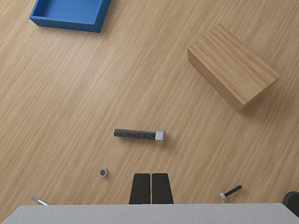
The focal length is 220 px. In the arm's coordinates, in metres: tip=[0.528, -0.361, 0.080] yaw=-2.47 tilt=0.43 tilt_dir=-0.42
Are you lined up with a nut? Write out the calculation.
Nut: at (101, 172)
Where the gripper would land: (173, 177)
Error right in the picture ≈ -0.085 m
Error up in the picture ≈ 0.005 m
Picture right, in the arm's axes = (cos(yaw), sin(yaw)) = (cos(-2.47), sin(-2.47)) = (-0.783, -0.622)
Picture up, in the arm's axes = (-sin(yaw), cos(yaw)) = (0.622, -0.783)
Move = error right × picture right + error up × picture up = -0.085 × (-0.783, -0.622) + 0.005 × (0.622, -0.783) = (0.070, 0.049) m
Target = tip + move = (0.528, -0.361) + (0.070, 0.049) = (0.598, -0.312) m
Length of the move = √(0.070² + 0.049²) = 0.085 m
Lined up (within 0.02 m)? 0.085 ≥ 0.02, so no
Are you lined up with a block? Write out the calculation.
Block: at (230, 67)
Where the gripper would land: (173, 177)
Error right in the picture ≈ 0.066 m
Error up in the picture ≈ 0.111 m
Picture right, in the arm's axes = (cos(yaw), sin(yaw)) = (cos(-2.47), sin(-2.47)) = (-0.783, -0.622)
Picture up, in the arm's axes = (-sin(yaw), cos(yaw)) = (0.622, -0.783)
Move = error right × picture right + error up × picture up = 0.066 × (-0.783, -0.622) + 0.111 × (0.622, -0.783) = (0.017, -0.128) m
Target = tip + move = (0.528, -0.361) + (0.017, -0.128) = (0.545, -0.489) m
Length of the move = √(0.017² + (-0.128)²) = 0.129 m
Lined up (within 0.02 m)? 0.129 ≥ 0.02, so no
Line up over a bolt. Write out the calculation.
Bolt: at (142, 135)
Where the gripper would land: (173, 177)
Error right in the picture ≈ -0.033 m
Error up in the picture ≈ 0.047 m
Picture right, in the arm's axes = (cos(yaw), sin(yaw)) = (cos(-2.47), sin(-2.47)) = (-0.783, -0.622)
Picture up, in the arm's axes = (-sin(yaw), cos(yaw)) = (0.622, -0.783)
Move = error right × picture right + error up × picture up = -0.033 × (-0.783, -0.622) + 0.047 × (0.622, -0.783) = (0.055, -0.016) m
Target = tip + move = (0.528, -0.361) + (0.055, -0.016) = (0.583, -0.377) m
Length of the move = √(0.055² + (-0.016)²) = 0.057 m
Lined up already (within 0.02 m)? 0.057 ≥ 0.02, so no
